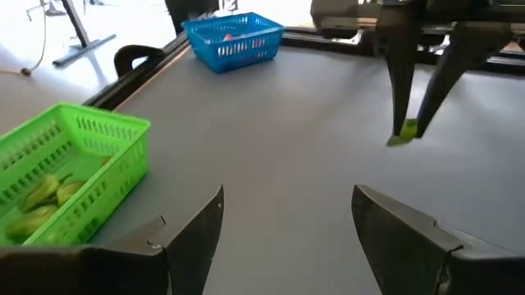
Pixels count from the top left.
Q1. Within 3 centimetres, is the end effector aimed at the blue basket near (250, 47)? Return JSON.
A1. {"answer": false}

Q2. How far the fingers are from the green basket near (59, 146) (centimeters)? Return JSON.
A2. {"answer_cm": 28.2}

Q3. Tell me whether the jaws would still fall short of the blue basket near (250, 47) once pushed 25 centimetres along their axis. Return JSON.
A3. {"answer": true}

